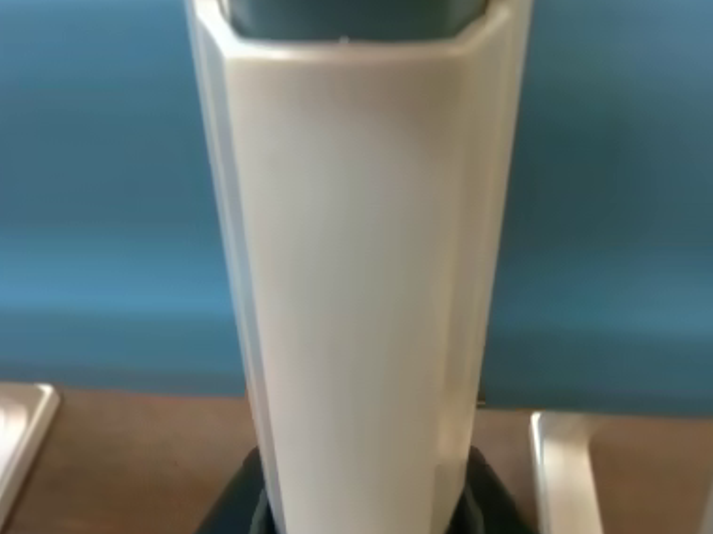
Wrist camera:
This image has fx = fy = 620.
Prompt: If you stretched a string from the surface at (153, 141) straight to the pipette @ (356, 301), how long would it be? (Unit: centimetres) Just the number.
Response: 4.5

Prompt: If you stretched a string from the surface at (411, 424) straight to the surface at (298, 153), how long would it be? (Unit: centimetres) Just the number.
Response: 3.0

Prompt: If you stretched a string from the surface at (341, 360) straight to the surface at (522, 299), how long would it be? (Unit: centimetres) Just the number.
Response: 3.8

